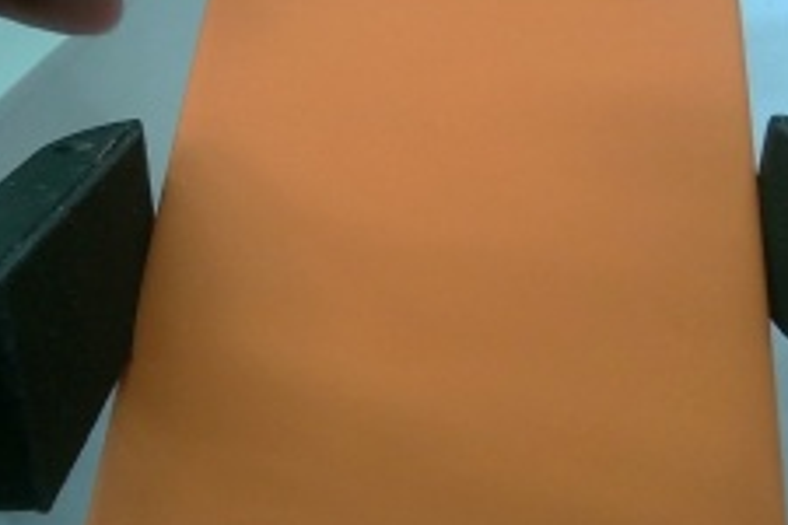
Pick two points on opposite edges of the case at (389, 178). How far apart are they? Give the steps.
Real size ~ 6.9 cm
Endpoints: (169, 178), (754, 178)
Size in the image = 754 - 169 = 585 px
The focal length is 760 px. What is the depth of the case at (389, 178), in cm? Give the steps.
Depth = focal length * real size / size in the image = 760 * 6.9 / 585 = 9.0 cm
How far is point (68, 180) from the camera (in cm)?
7.5
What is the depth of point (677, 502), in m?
0.080
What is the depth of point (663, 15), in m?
0.095
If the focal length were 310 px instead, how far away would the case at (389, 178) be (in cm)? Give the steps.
Depth = focal length * real size / size in the image = 310 * 6.9 / 585 = 3.7 cm
